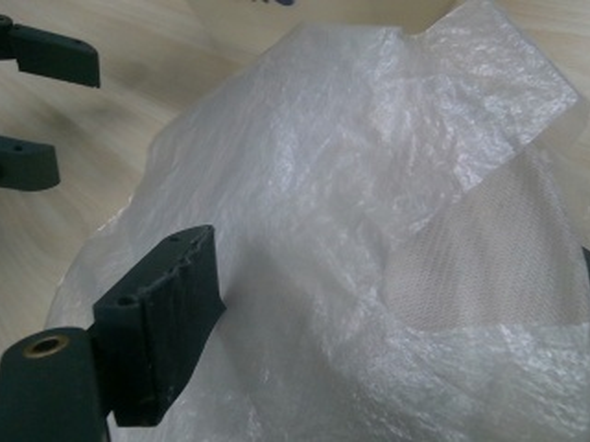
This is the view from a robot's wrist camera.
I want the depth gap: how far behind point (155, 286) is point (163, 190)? 12.6 centimeters
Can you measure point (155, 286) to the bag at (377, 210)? 8.4 centimeters
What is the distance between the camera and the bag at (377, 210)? 13.6 centimeters
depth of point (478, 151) 12.7 centimeters
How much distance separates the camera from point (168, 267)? 7.9 centimeters
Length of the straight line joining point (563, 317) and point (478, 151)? 6.8 centimeters
